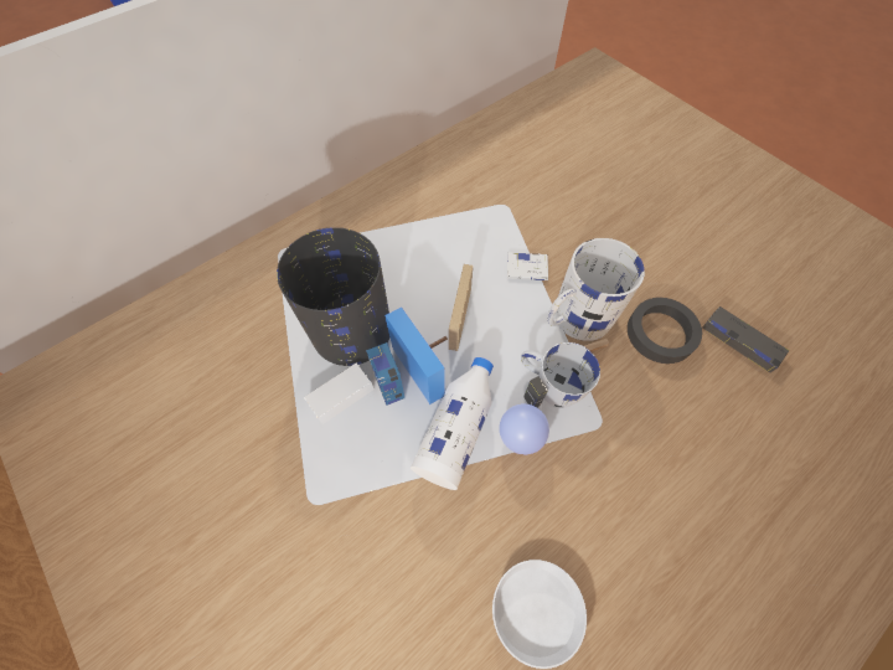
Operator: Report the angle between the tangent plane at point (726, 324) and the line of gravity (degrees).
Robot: 89°.
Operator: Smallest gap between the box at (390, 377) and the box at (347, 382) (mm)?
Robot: 8 mm.
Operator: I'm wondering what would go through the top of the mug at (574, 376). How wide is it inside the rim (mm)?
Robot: 76 mm.
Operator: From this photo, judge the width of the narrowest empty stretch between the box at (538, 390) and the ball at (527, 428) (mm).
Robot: 9 mm.
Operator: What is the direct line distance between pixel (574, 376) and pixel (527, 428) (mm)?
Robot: 144 mm.
